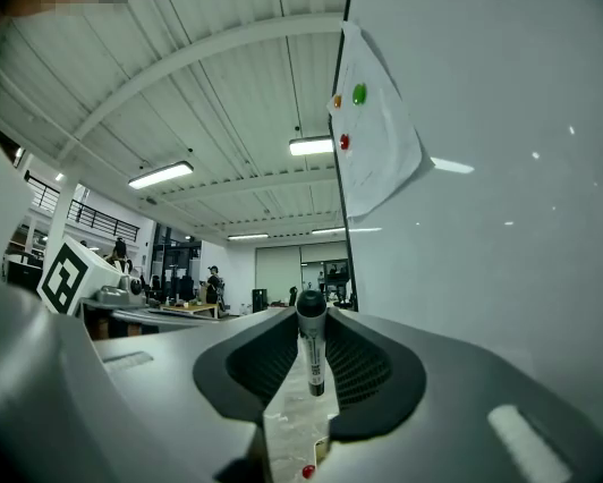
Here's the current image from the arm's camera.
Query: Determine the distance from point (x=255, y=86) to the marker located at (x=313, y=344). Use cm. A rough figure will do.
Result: 187 cm
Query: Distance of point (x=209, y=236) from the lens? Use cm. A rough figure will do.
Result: 431 cm
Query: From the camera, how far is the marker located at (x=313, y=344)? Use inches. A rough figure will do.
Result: 4 in
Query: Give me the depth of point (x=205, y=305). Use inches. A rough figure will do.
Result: 150 in
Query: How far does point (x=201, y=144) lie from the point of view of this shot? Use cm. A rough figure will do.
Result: 182 cm
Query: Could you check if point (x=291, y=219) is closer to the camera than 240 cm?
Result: No
